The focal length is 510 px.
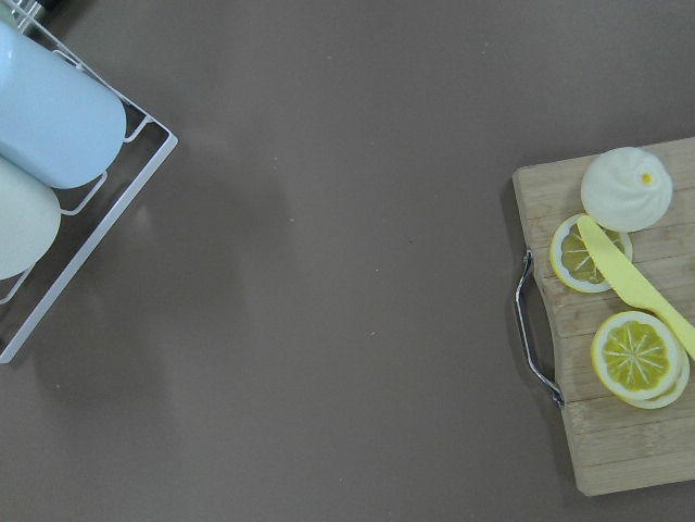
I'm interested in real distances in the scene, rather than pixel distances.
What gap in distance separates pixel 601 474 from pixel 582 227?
6.79 inches

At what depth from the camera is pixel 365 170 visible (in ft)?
1.312

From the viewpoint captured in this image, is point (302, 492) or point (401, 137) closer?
point (302, 492)

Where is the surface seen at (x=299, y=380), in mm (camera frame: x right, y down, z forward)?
(-37, 88, 383)

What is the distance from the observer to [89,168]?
31.6 centimetres

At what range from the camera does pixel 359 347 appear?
0.384 m

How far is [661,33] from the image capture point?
1.315ft

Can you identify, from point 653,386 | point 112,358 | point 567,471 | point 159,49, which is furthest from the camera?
point 159,49

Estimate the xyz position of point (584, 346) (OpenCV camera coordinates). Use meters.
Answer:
(0.168, 0.058, 0.358)

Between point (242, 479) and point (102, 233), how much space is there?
0.221m

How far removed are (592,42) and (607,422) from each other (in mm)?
292

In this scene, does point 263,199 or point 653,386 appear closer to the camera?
point 653,386

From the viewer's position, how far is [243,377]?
38.5cm

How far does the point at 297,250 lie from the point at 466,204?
0.448 feet

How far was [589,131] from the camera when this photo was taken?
0.394 metres

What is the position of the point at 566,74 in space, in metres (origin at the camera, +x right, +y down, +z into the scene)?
(0.173, -0.150, 0.401)

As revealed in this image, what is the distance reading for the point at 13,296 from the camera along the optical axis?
1.323 feet

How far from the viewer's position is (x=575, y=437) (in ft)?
1.162

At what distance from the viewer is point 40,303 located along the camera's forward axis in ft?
1.313

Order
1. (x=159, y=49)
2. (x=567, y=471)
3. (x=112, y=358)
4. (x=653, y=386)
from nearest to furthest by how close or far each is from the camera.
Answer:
(x=653, y=386) < (x=567, y=471) < (x=112, y=358) < (x=159, y=49)

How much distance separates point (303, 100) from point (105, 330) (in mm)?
240

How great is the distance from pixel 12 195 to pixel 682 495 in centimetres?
48.4

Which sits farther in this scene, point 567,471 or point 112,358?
point 112,358
